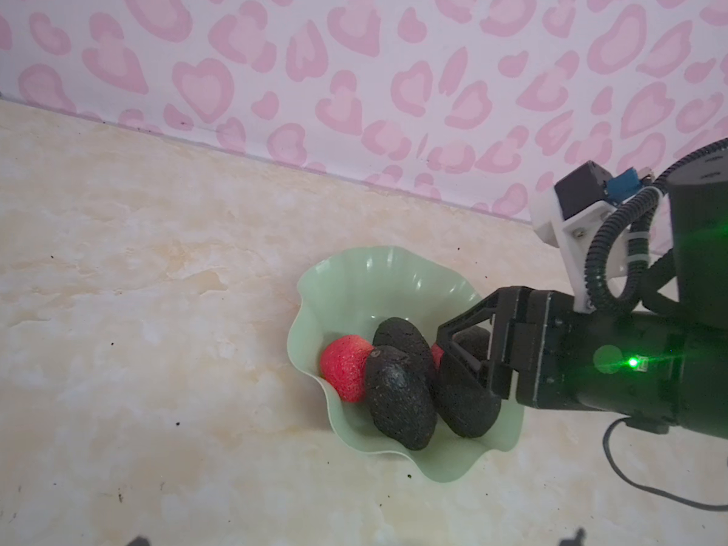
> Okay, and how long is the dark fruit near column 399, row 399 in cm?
8.4 centimetres.
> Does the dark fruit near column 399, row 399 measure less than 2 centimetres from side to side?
No.
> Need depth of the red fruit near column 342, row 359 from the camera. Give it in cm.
34.2 centimetres.
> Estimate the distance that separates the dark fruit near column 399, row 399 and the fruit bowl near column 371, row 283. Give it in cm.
14.9 centimetres.
